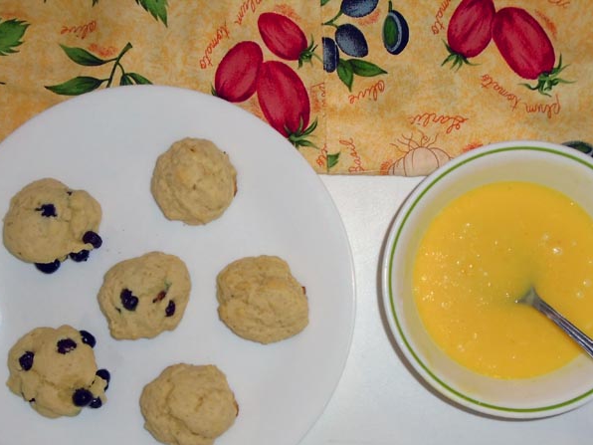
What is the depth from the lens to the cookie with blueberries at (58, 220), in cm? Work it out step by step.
Opposite edges: (2, 224), (100, 224)
Physical size parallel to the image plane ≈ 6.1 cm
Size in pixels = 100 − 2 = 98 px
Focal length ≈ 660 px
Depth = focal length × physical size ÷ size in pixels = 660 × 6.1 ÷ 98 = 41.1 cm
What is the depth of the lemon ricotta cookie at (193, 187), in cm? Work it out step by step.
Opposite edges: (193, 137), (194, 225)
Physical size parallel to the image plane ≈ 5.5 cm
Size in pixels = √((194 − 193)² + (225 − 137)²) = 88 px
Depth = focal length × physical size ÷ size in pixels = 660 × 5.5 ÷ 88 = 41.2 cm
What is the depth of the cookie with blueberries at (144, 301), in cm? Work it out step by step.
Opposite edges: (97, 294), (190, 294)
Physical size parallel to the image plane ≈ 5.8 cm
Size in pixels = 190 − 97 = 93 px
Depth = focal length × physical size ÷ size in pixels = 660 × 5.8 ÷ 93 = 41.2 cm
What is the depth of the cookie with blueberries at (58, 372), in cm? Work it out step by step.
Opposite edges: (7, 379), (110, 379)
Physical size parallel to the image plane ≈ 6.4 cm
Size in pixels = 110 − 7 = 103 px
Depth = focal length × physical size ÷ size in pixels = 660 × 6.4 ÷ 103 = 41.0 cm
